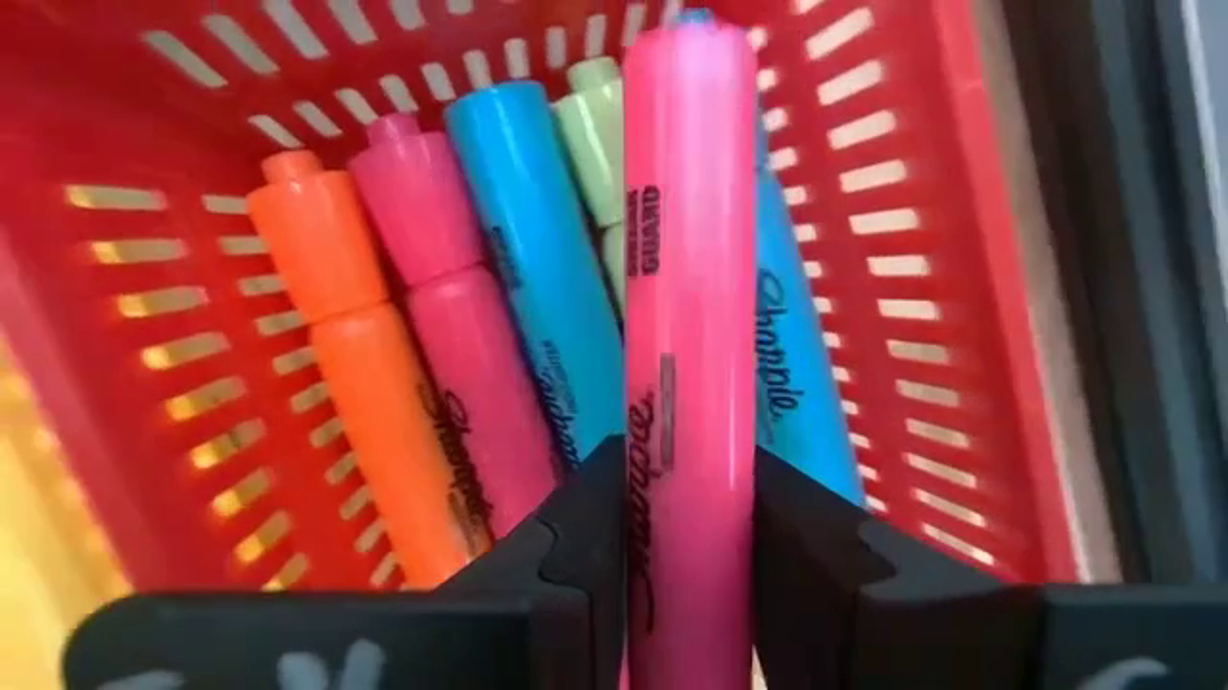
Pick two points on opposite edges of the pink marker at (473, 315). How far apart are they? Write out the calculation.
True size: about 1.6 cm
Endpoints: (418, 335), (505, 305)
Apparent size = sqrt((505 - 418)^2 + (335 - 305)^2) = 92 px
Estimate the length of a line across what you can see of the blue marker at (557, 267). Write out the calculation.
True size: about 1.6 cm
Endpoints: (505, 286), (594, 255)
Apparent size = sqrt((594 - 505)^2 + (286 - 255)^2) = 94 px
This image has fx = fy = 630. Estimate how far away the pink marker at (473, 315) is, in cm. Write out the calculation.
Depth = focal length * true size / apparent size = 630 * 1.6 / 92 = 11.0 cm
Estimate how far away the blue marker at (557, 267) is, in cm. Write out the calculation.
Depth = focal length * true size / apparent size = 630 * 1.6 / 94 = 10.7 cm
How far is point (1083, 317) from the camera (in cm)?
14.0
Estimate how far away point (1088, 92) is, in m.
0.123
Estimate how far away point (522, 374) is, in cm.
11.4
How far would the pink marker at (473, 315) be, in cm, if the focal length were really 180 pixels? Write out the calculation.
Depth = focal length * true size / apparent size = 180 * 1.6 / 92 = 3.1 cm
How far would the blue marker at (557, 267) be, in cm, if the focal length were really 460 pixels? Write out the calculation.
Depth = focal length * true size / apparent size = 460 * 1.6 / 94 = 7.8 cm
